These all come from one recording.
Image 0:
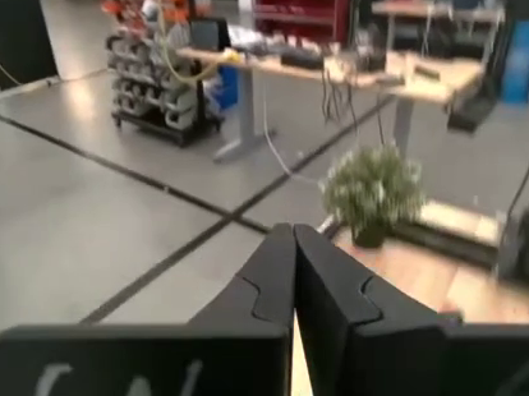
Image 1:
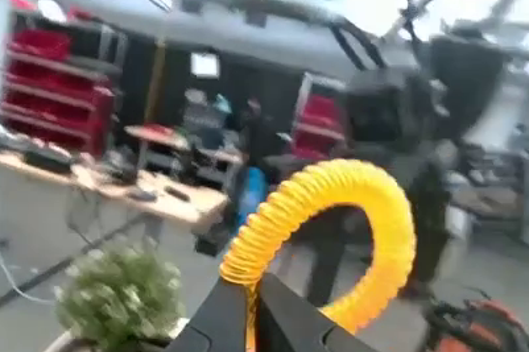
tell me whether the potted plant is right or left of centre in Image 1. left
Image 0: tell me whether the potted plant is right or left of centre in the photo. right
